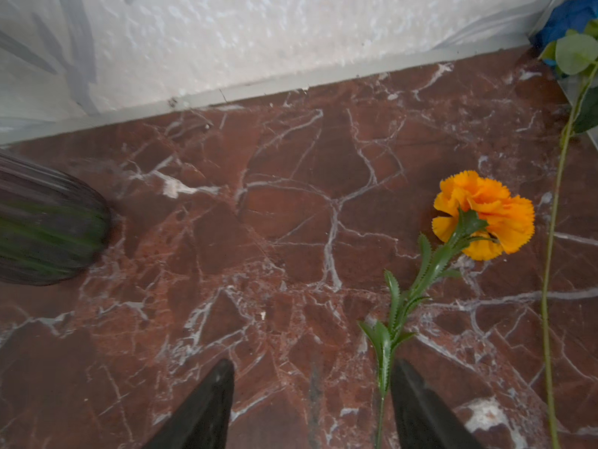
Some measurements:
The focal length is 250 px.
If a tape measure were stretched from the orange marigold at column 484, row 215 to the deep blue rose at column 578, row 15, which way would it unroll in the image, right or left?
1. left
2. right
2.
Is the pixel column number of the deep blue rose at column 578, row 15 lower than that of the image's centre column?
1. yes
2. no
2.
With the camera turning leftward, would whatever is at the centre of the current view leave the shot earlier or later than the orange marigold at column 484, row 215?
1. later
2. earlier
1.
